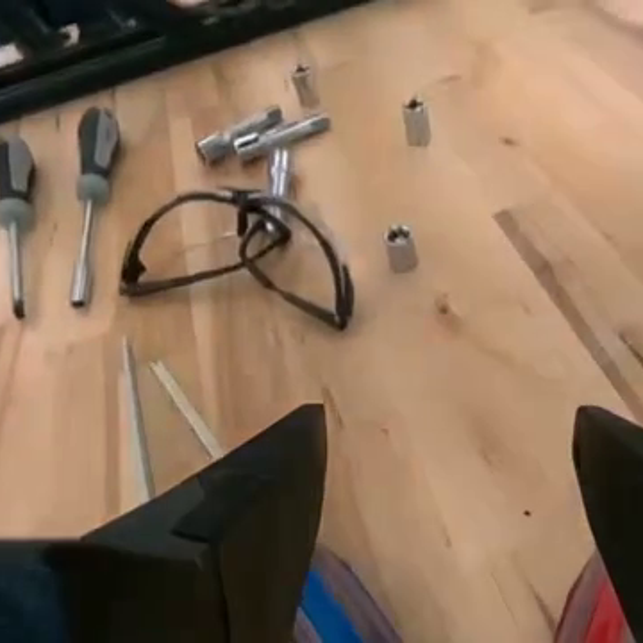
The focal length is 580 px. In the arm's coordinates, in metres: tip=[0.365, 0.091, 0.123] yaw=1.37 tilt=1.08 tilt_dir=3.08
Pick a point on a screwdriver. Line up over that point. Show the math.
Screwdriver: pixel (99, 131)
Spot straight below the gripper: (513, 601)
Error right in the picture ≈ -0.258 m
Error up in the picture ≈ 0.324 m
Picture right, in the arm's axes = (cos(yaw), sin(yaw)) = (cos(1.37), sin(1.37)) = (0.199, 0.980)
Picture up, in the arm's axes = (-sin(yaw), cos(yaw)) = (-0.980, 0.199)
Move = error right × picture right + error up × picture up = -0.258 × (0.199, 0.980) + 0.324 × (-0.980, 0.199) = (-0.369, -0.188) m
Target = tip + move = (0.365, 0.091) + (-0.369, -0.188) = (-0.004, -0.097) m
Length of the move = √((-0.369)² + (-0.188)²) = 0.414 m
Lined up before moving (within 0.02 m)? 0.414 ≥ 0.02, so no
